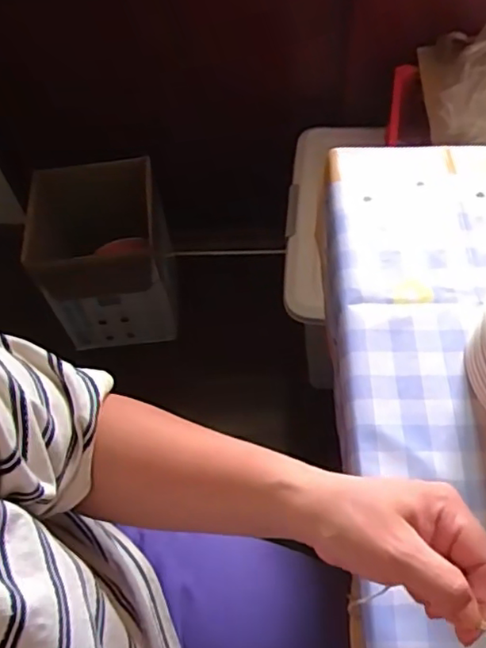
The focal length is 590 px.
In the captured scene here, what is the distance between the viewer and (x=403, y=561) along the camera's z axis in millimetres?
293

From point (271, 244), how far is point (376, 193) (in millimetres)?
858

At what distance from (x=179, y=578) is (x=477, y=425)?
27.5 centimetres

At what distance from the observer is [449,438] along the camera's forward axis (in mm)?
447

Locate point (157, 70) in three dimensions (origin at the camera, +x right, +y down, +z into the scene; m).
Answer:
(-0.149, -0.441, 1.042)

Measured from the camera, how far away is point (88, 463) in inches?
15.51

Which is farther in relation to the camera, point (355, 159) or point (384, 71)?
point (384, 71)

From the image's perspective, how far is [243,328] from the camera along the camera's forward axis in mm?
1344

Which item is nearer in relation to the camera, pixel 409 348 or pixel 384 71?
pixel 409 348

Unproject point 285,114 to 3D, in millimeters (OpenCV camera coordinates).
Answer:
(80, -399, 1138)

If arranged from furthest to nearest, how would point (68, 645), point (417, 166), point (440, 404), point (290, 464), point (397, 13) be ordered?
point (397, 13) → point (417, 166) → point (440, 404) → point (290, 464) → point (68, 645)

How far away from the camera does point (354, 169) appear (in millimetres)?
599

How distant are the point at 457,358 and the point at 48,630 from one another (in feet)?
1.171

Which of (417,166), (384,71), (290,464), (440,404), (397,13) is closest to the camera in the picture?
(290,464)

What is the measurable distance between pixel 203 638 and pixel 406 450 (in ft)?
0.753

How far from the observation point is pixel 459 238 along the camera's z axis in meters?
0.549

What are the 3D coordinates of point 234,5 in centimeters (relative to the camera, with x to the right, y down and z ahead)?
(-1.3, -48.9, 91.9)

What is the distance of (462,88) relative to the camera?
33.43 inches

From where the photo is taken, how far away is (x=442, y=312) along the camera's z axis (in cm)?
50.6

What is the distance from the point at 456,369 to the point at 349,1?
68.8cm

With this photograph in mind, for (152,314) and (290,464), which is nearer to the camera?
(290,464)

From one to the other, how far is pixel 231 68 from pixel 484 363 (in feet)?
2.575

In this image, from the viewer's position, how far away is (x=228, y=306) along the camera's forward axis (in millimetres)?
1374
